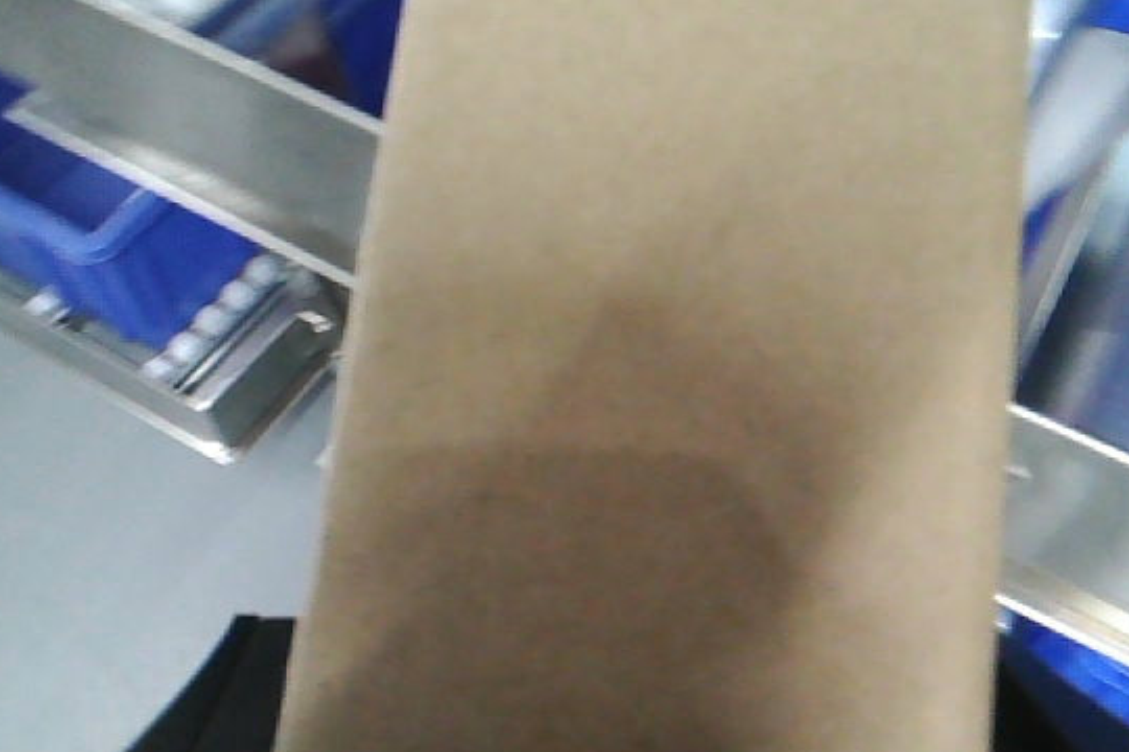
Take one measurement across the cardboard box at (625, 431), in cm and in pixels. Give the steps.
True span ≈ 5.3 cm
Opposite edges: (341, 415), (1005, 453)
Span in the image = sqrt((1005 - 341)^2 + (453 - 415)^2) = 665 px
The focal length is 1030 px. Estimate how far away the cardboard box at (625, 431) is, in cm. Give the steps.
Depth = focal length * true span / span in the image = 1030 * 5.3 / 665 = 8.2 cm
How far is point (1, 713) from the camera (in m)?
1.112
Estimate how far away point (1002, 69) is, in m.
0.086
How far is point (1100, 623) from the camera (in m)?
0.344
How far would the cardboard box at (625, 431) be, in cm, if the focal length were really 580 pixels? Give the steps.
Depth = focal length * true span / span in the image = 580 * 5.3 / 665 = 4.6 cm
